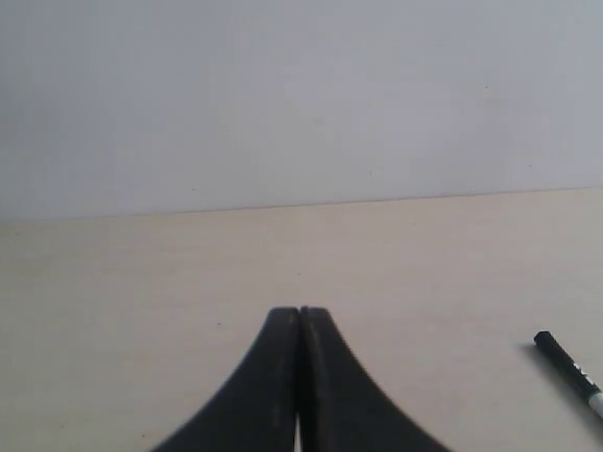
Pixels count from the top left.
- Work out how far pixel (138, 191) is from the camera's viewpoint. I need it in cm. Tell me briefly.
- I'd say 69.3 cm.
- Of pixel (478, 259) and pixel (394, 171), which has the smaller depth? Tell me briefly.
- Going with pixel (478, 259).
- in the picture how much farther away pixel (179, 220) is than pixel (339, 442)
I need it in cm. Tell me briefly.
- Just about 62.9 cm.
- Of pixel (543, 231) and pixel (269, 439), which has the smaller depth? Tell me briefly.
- Pixel (269, 439) is nearer.
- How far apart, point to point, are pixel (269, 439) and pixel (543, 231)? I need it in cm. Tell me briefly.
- It comes to 68.3 cm.
